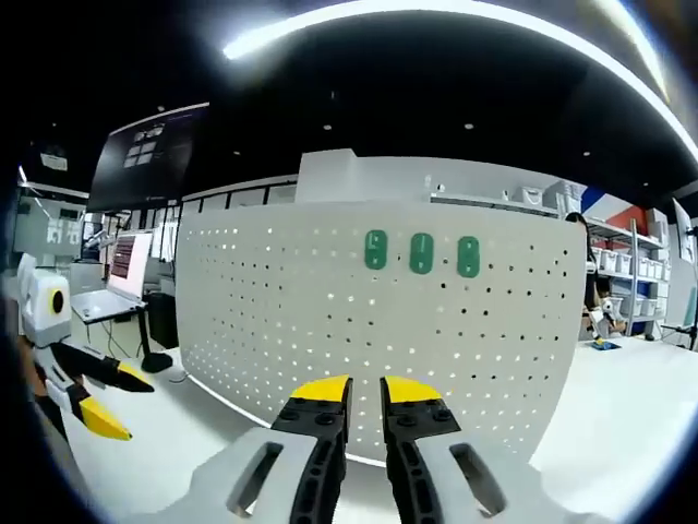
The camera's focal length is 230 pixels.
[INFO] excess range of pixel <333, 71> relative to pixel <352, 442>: 129.6 cm
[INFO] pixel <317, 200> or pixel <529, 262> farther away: Pixel <317, 200>
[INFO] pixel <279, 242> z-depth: 30.0 cm
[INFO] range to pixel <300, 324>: 28.9 cm
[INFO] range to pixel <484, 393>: 21.9 cm
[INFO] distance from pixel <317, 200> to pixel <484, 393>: 290.1 cm
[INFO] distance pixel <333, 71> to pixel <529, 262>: 230.6 cm
